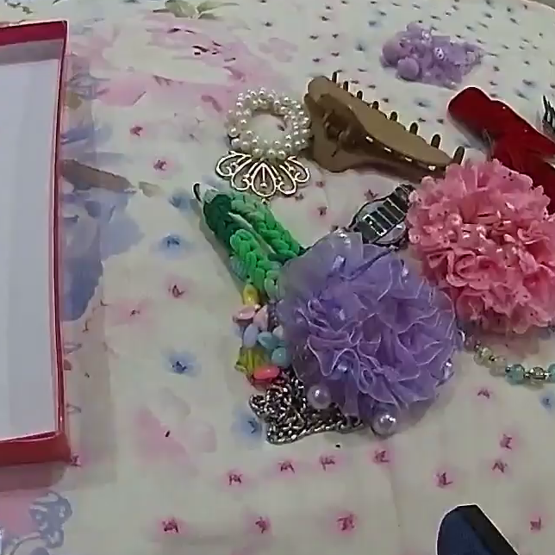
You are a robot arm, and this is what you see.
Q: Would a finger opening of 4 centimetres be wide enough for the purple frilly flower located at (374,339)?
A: Nope
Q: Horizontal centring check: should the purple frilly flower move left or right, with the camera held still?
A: Left
